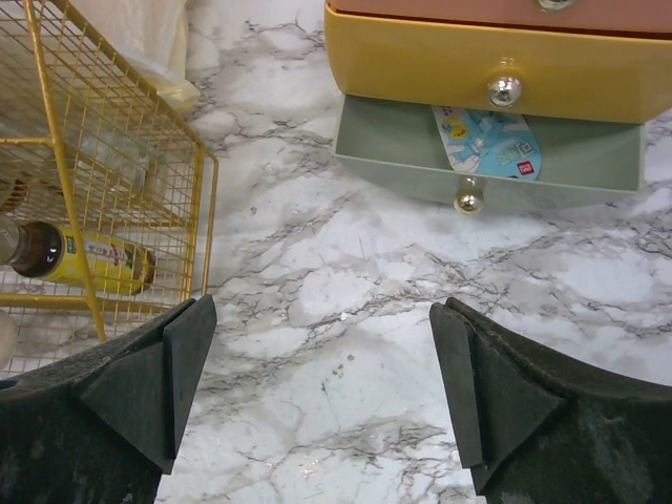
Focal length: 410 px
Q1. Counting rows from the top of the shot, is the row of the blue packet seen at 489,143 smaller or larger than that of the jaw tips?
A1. smaller

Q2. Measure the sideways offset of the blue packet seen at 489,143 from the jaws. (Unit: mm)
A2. 134 right

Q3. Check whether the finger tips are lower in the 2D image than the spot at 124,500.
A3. no

